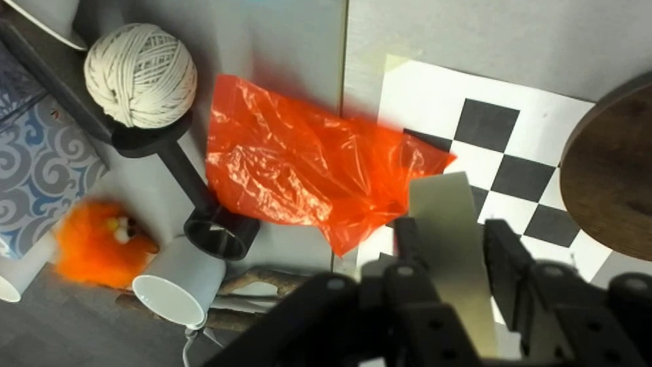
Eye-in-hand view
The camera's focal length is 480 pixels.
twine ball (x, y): [141, 75]
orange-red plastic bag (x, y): [303, 155]
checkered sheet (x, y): [522, 90]
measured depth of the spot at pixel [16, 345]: 369.9 cm
